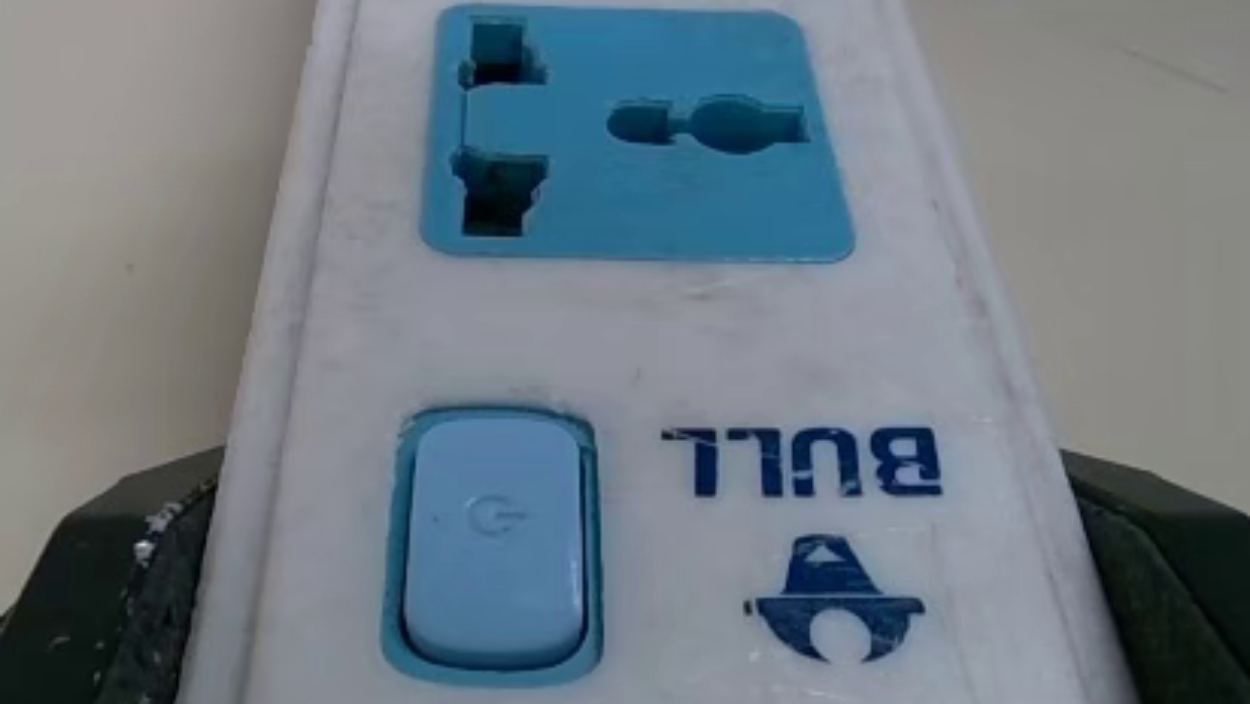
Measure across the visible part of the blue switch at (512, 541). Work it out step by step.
Actual span ~ 1.1 cm
Endpoints: (408, 541), (587, 541)
Span in the image = 587 - 408 = 179 px
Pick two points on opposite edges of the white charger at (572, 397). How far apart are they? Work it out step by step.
Actual span ~ 5.8 cm
Endpoints: (216, 514), (989, 261)
Span in the image = sqrt((989 - 216)**2 + (514 - 261)**2) = 813 px
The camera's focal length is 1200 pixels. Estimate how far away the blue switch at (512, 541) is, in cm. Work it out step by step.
Distance = focal length * actual span / span in the image = 1200 * 1.1 / 179 = 7.4 cm
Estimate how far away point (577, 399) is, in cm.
7.9
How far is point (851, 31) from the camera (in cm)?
10.7
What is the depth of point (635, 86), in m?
0.100
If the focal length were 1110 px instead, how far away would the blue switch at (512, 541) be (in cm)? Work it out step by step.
Distance = focal length * actual span / span in the image = 1110 * 1.1 / 179 = 6.8 cm
